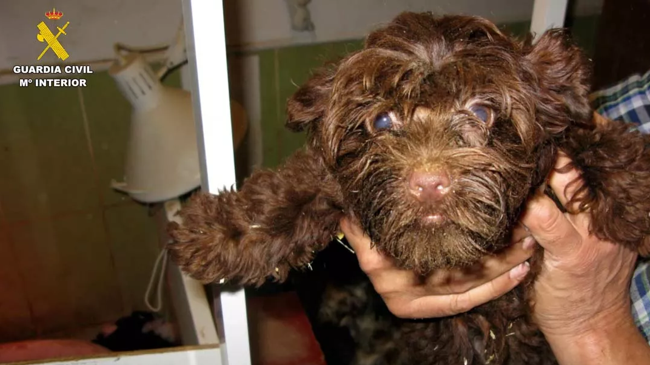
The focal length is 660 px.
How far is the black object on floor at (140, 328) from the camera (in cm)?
83.2
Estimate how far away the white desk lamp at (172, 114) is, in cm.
63.3
